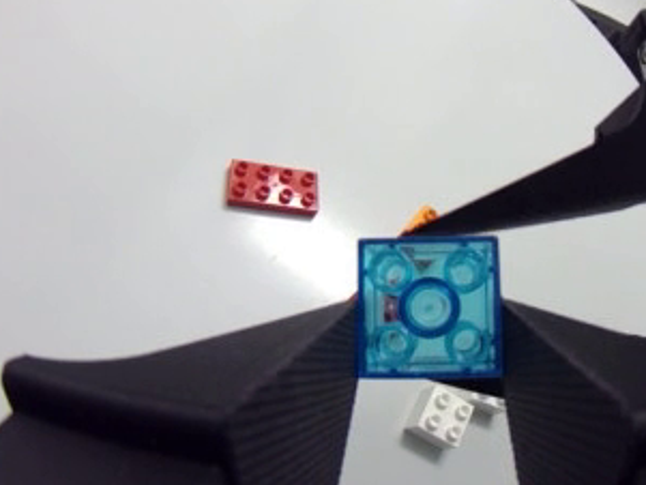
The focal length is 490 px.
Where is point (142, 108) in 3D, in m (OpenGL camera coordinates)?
(-0.136, 0.093, -0.333)

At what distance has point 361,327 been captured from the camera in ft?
0.342

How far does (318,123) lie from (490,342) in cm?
30.7

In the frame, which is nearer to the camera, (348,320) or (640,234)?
(348,320)

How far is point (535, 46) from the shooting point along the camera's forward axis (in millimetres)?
554

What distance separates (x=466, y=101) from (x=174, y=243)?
313 millimetres

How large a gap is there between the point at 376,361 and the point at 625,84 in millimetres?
719

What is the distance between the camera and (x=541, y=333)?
7.1 centimetres

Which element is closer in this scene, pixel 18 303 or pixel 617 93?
pixel 18 303

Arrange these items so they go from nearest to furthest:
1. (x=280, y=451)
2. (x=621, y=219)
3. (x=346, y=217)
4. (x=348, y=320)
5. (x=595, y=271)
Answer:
(x=280, y=451), (x=348, y=320), (x=346, y=217), (x=595, y=271), (x=621, y=219)

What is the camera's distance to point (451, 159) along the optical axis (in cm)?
41.1

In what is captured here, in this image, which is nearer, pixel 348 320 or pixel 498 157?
pixel 348 320

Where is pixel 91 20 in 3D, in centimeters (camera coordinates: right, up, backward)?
(-20.5, 17.4, -34.8)

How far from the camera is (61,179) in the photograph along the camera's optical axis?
29.2cm

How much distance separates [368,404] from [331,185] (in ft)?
0.521

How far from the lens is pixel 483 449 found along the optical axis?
0.998ft

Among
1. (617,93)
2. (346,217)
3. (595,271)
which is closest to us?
(346,217)

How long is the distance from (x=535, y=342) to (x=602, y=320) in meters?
0.385

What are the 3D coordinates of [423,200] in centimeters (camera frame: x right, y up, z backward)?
(8.0, 3.3, -38.2)

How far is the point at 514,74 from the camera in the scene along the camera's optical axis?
504 mm

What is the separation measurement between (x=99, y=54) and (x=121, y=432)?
36.9cm

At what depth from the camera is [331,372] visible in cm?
8.6

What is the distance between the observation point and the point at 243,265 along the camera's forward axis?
0.312 m
